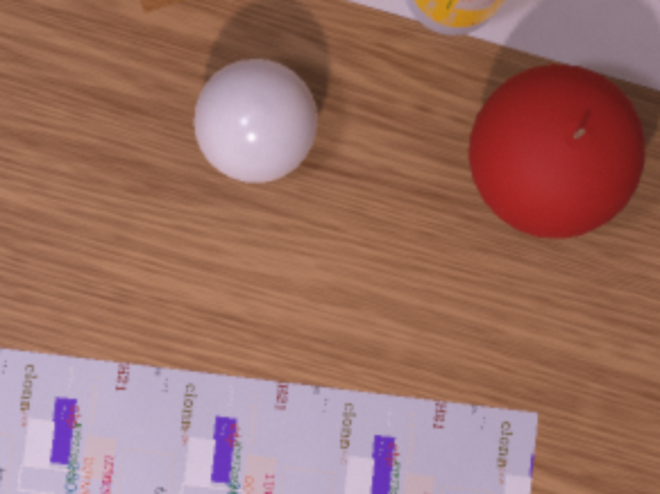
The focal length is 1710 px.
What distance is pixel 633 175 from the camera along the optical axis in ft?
2.526

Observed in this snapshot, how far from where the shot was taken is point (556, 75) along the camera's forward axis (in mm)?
770

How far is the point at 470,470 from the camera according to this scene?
0.805m

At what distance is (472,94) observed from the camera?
0.829m

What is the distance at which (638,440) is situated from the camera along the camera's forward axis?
32.10 inches
